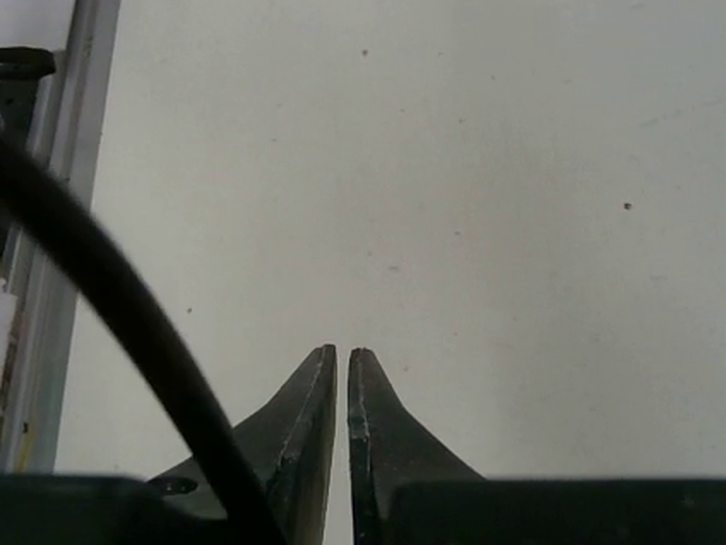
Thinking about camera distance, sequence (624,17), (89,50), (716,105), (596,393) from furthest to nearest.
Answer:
(89,50), (624,17), (716,105), (596,393)

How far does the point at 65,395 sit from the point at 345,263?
0.18 m

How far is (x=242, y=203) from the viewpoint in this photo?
45.3 cm

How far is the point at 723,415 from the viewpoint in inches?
12.90

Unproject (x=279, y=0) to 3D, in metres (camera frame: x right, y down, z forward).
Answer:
(-0.070, -0.229, 0.571)

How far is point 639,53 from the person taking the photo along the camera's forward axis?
473 mm

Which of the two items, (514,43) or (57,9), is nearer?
(514,43)

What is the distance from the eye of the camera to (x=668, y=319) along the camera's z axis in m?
0.36

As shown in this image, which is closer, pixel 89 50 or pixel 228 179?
pixel 228 179

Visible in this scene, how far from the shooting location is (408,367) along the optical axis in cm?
36.8

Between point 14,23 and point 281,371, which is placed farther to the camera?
point 14,23

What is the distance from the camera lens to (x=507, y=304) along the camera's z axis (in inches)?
14.98

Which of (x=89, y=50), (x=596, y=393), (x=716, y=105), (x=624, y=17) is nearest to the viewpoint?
(x=596, y=393)

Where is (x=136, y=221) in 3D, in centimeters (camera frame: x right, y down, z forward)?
(-15.4, -3.4, 45.9)

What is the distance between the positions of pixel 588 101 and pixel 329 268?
211 mm

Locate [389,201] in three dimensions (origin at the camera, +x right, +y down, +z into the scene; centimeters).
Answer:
(1.7, -4.6, 43.5)

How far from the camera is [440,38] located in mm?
513

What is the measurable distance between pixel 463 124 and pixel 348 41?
0.428 feet

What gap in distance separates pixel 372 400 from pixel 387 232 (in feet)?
1.03

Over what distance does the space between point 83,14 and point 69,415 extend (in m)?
0.40

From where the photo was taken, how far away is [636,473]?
1.048ft

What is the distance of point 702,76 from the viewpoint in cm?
45.3

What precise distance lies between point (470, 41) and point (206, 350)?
30.1 cm
